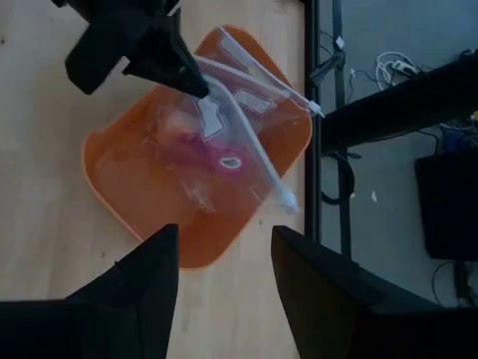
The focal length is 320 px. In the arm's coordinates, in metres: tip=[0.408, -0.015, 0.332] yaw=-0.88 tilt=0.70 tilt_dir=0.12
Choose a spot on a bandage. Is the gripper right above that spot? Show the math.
Bandage: pixel (210, 156)
Going straight down, the gripper lands at: (93, 247)
Gap right in the image ≈ 0.111 m
Gap up in the image ≈ 0.105 m
Image right, in the arm's axes = (cos(yaw), sin(yaw)) = (cos(-0.88), sin(-0.88)) = (0.637, -0.771)
Image up, in the arm's axes = (-sin(yaw), cos(yaw)) = (0.771, 0.637)
Move = gap right × image right + gap up × image up = 0.111 × (0.637, -0.771) + 0.105 × (0.771, 0.637) = (0.152, -0.019) m
Goal = tip + move = (0.408, -0.015) + (0.152, -0.019) = (0.560, -0.034) m
Distance to move = √(0.152² + (-0.019)²) = 0.153 m
Lined up (within 0.02 m)? 0.153 ≥ 0.02, so no
